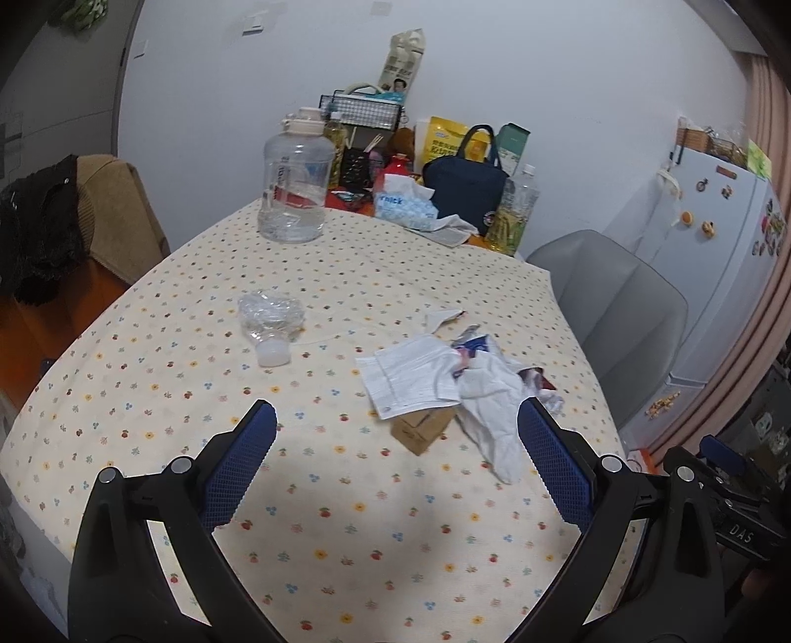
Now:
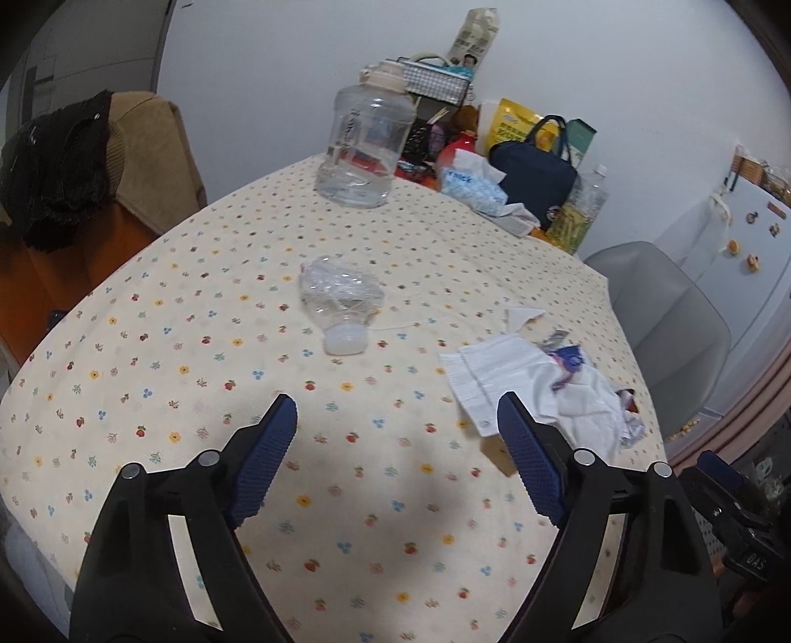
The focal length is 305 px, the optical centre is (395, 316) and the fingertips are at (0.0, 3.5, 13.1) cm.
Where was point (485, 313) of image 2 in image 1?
[404, 320]
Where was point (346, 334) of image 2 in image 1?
[270, 349]
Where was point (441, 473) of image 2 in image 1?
[352, 452]
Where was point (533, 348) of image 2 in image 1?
[439, 344]
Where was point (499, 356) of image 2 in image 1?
[408, 354]
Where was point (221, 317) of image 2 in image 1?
[181, 346]
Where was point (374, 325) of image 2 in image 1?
[300, 340]
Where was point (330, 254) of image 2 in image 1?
[266, 288]
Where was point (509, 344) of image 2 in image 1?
[419, 342]
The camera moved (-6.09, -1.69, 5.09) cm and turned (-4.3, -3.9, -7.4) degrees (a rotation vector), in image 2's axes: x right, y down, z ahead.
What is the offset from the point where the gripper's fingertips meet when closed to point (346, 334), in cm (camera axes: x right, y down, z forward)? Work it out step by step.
In image 1: (270, 349)
Lens distortion: too large to triangulate
Depth: about 21.9 cm
Right of the camera = (x - centre x) * depth / focal length = (346 - 395) * 21.9 / 305 = -3.5 cm
Down from the camera = (y - centre y) * depth / focal length = (334 - 316) * 21.9 / 305 = 1.3 cm
Offset = (right, down, depth) - fingertips = (-3.5, 1.3, 21.9) - (0.0, 3.5, 13.1) = (-3.5, -2.2, 8.8) cm
Between the fingers? no
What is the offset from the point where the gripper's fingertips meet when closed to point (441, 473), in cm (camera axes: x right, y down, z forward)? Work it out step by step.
In image 1: (352, 452)
Lens distortion: too large to triangulate
Depth: about 17.9 cm
Right of the camera: about 3.0 cm
Down from the camera: about 10.2 cm
Offset = (right, down, depth) - fingertips = (3.0, 10.2, 17.9) - (0.0, 3.5, 13.1) = (3.0, 6.7, 4.8) cm
Between the fingers? no
